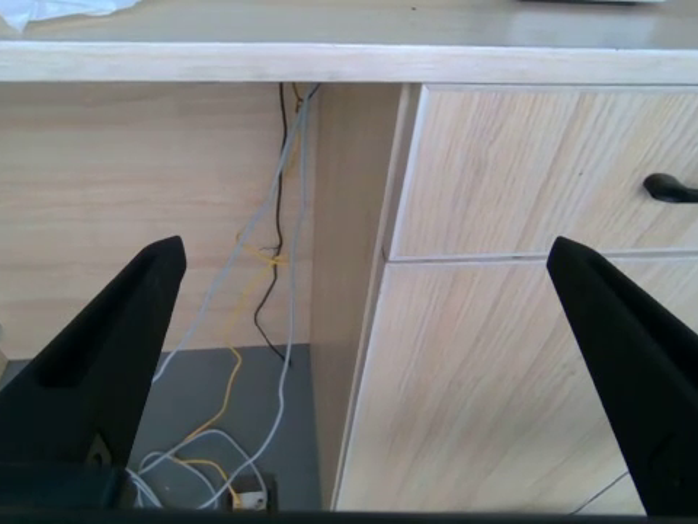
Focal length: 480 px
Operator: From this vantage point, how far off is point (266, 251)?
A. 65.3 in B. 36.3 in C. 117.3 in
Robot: B
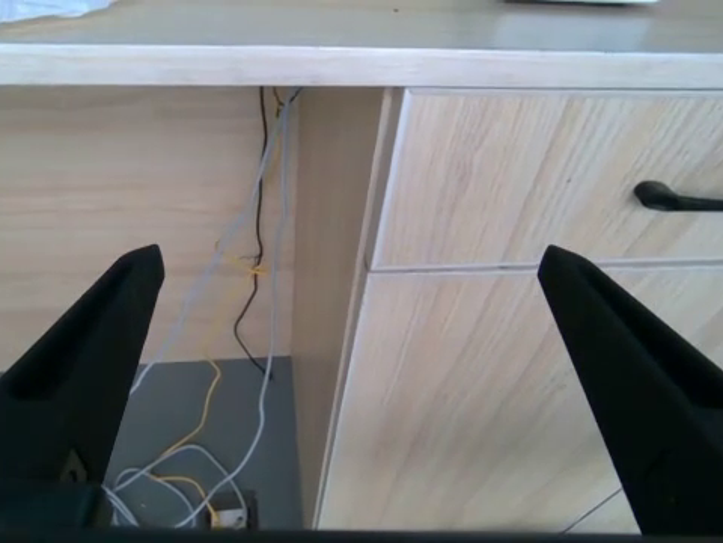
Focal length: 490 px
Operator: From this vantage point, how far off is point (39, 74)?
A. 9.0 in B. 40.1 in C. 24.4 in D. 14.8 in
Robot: A
